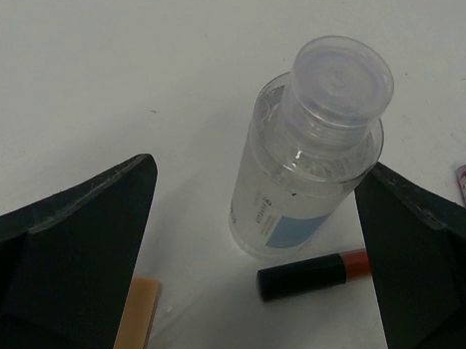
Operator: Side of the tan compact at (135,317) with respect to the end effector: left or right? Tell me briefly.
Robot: In this image, the tan compact at (135,317) sits on the gripper's left.
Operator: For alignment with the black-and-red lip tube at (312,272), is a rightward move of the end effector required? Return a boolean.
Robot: true
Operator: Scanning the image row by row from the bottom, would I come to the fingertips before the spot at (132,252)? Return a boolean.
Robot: False.
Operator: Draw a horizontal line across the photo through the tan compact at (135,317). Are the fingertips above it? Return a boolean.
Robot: True.
